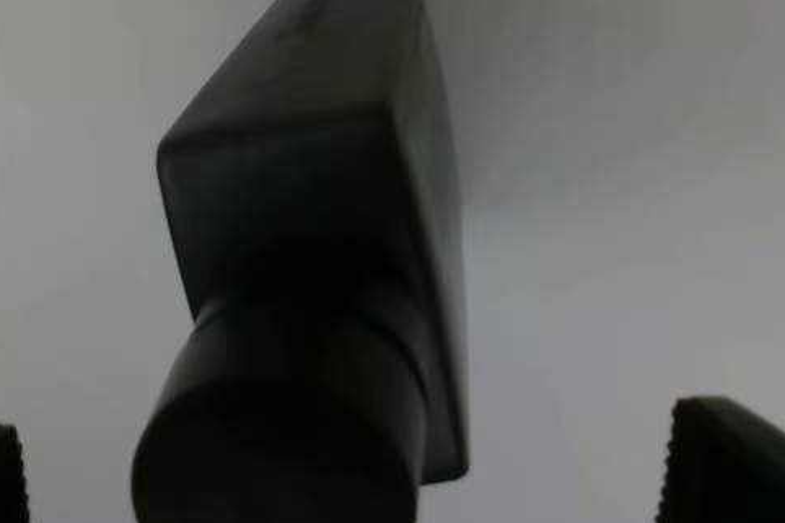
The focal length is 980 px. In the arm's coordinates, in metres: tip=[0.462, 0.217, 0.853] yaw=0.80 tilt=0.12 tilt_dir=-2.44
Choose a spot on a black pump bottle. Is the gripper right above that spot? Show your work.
Black pump bottle: at (313, 261)
Spot straight below the gripper: (364, 427)
Offset right in the picture ≈ -0.008 m
Offset up in the picture ≈ 0.018 m
Picture right, in the arm's axes = (cos(yaw), sin(yaw)) = (cos(0.80), sin(0.80)) = (0.697, 0.717)
Picture up, in the arm's axes = (-sin(yaw), cos(yaw)) = (-0.717, 0.697)
Move = offset right * picture right + offset up * picture up = -0.008 * (0.697, 0.717) + 0.018 * (-0.717, 0.697) = (-0.018, 0.007) m
Goal = tip + move = (0.462, 0.217) + (-0.018, 0.007) = (0.444, 0.224) m
Distance to move = sqrt((-0.018)^2 + 0.007^2) = 0.019 m
Lined up (within 0.02 m)? 0.019 < 0.02, so yes
